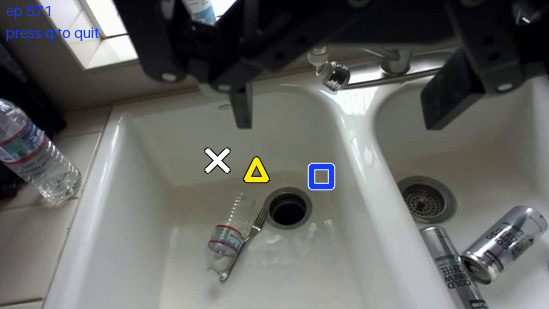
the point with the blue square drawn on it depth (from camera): 0.543 metres
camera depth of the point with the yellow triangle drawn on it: 0.581 metres
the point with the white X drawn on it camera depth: 0.563 metres
